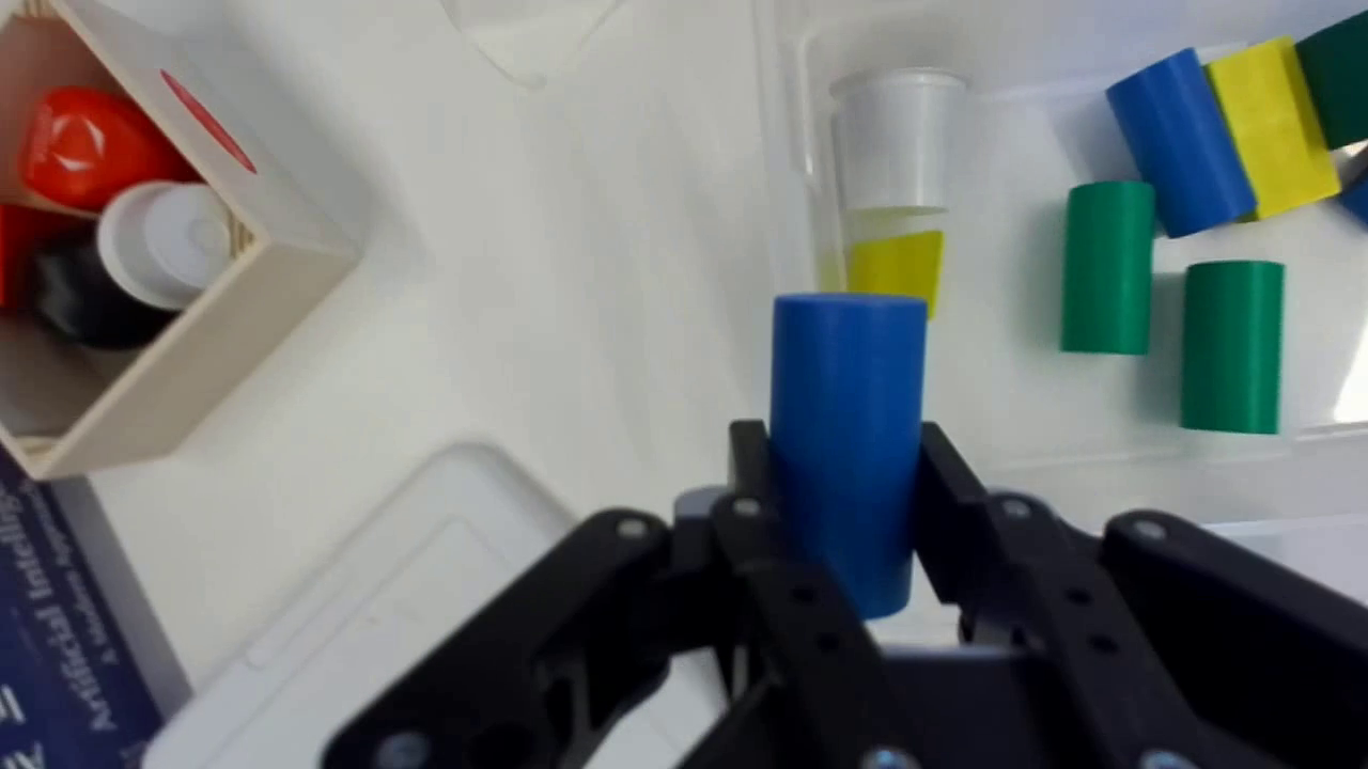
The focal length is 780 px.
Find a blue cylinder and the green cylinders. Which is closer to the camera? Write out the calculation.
Blue cylinder: pixel (849, 354), depth: about 14.6 cm
Green cylinders: pixel (1228, 347), depth: about 27.4 cm
Compare the depths: 14.6 < 27.4
Answer: blue cylinder
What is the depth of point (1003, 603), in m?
0.109
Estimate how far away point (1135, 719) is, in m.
0.074
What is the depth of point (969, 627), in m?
0.130
